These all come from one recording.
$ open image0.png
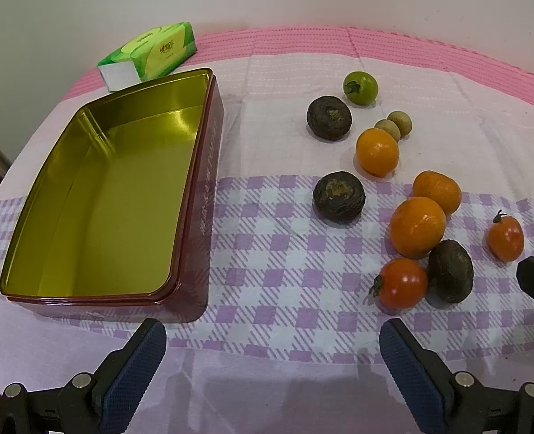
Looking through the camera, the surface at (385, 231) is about 18 cm away.
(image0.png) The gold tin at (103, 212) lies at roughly 23 cm from the camera.
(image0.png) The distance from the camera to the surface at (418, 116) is 26 cm.
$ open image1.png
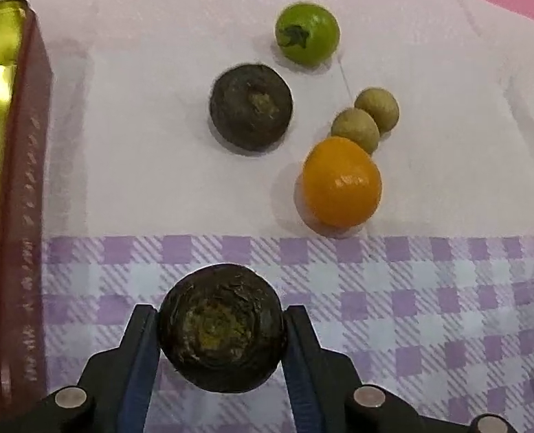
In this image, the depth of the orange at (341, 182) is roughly 17 cm.
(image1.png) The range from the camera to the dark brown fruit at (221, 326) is 11 cm.
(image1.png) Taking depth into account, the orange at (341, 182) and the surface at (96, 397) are 13 cm apart.
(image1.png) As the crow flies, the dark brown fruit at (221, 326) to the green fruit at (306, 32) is 17 cm.
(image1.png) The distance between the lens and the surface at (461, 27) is 29 cm.
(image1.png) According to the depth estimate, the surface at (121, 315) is 16 cm from the camera.
